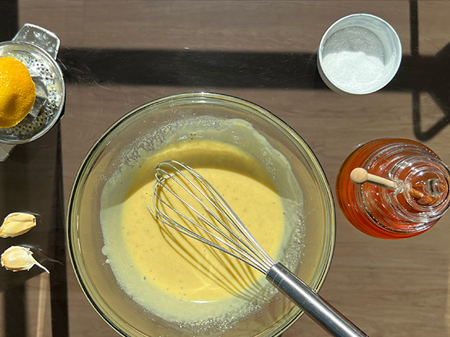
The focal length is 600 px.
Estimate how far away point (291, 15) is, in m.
0.591
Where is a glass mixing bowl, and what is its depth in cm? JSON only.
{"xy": [141, 143], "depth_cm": 59.3}
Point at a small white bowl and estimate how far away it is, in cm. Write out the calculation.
Pixel: (358, 54)
Endpoints: (321, 77), (395, 32)
Size in pixels = √((395 - 321)² + (77 - 32)²) = 87 px
Real size ≈ 8.4 cm
Depth = focal length · real size / size in pixels = 600 · 8.4 / 87 = 57.9 cm
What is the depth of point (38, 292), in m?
0.592
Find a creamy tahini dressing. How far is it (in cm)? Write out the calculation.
Pixel: (184, 259)
Endpoints: (133, 299), (262, 166)
Size in pixels = √((262 - 133)² + (299 - 166)²) = 185 px
Real size ≈ 18.1 cm
Depth = focal length · real size / size in pixels = 600 · 18.1 / 185 = 58.7 cm
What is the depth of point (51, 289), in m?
0.591
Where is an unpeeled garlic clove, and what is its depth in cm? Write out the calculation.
Pixel: (18, 259)
Endpoints: (1, 256), (48, 270)
Size in pixels = √((48 - 1)² + (270 - 256)²) = 49 px
Real size ≈ 4.8 cm
Depth = focal length · real size / size in pixels = 600 · 4.8 / 49 = 58.8 cm
